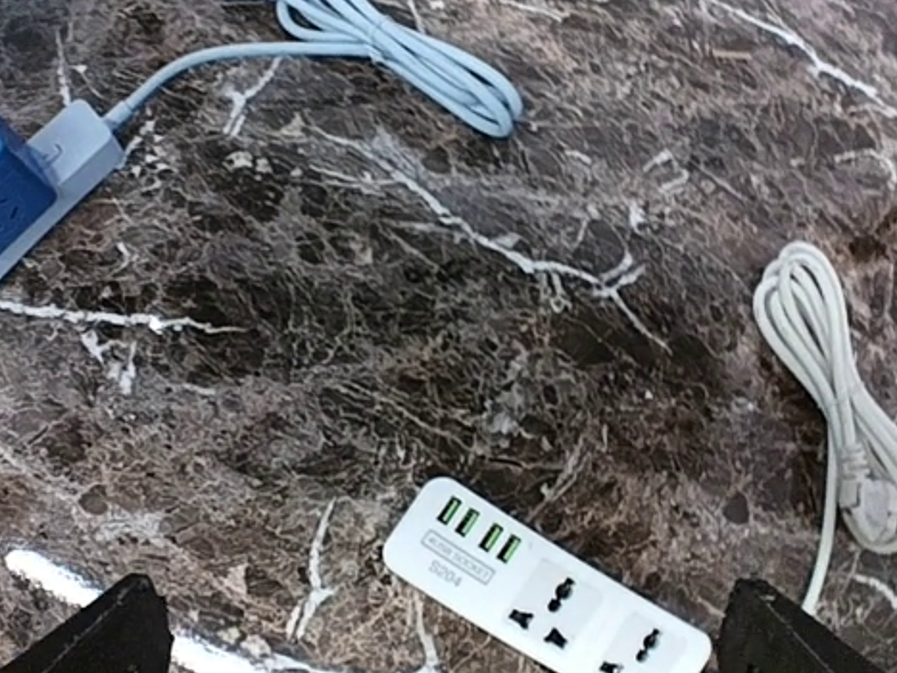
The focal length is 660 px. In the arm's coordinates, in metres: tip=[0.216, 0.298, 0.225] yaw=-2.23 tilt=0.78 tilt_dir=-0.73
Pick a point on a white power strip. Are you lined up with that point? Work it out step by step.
White power strip: pixel (460, 548)
Spot straight below the gripper: (422, 551)
Gap right in the picture ≈ 0.017 m
Gap up in the picture ≈ 0.001 m
Picture right, in the arm's axes = (cos(yaw), sin(yaw)) = (cos(-2.23), sin(-2.23)) = (-0.612, -0.790)
Picture up, in the arm's axes = (-sin(yaw), cos(yaw)) = (0.790, -0.612)
Move = gap right · picture right + gap up · picture up = 0.017 · (-0.612, -0.790) + 0.001 · (0.790, -0.612) = (-0.010, -0.014) m
Goal = tip + move = (0.216, 0.298) + (-0.010, -0.014) = (0.206, 0.284) m
Length of the move = √((-0.010)² + (-0.014)²) = 0.017 m
Lined up (within 0.02 m)? 0.017 < 0.02, so yes
